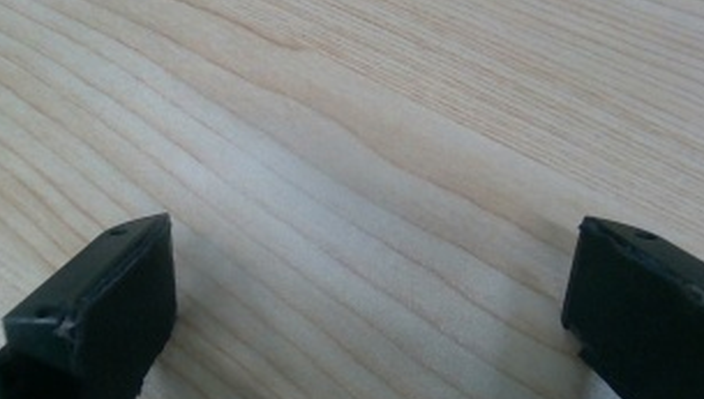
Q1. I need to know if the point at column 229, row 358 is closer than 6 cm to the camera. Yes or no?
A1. No.

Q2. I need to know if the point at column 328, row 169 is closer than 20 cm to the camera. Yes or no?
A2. Yes.

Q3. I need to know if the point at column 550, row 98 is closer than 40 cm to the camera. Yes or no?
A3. Yes.

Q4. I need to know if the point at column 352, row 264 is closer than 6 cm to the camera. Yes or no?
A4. No.

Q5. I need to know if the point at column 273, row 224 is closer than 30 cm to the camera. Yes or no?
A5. Yes.

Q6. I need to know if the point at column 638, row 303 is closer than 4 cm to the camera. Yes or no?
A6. No.

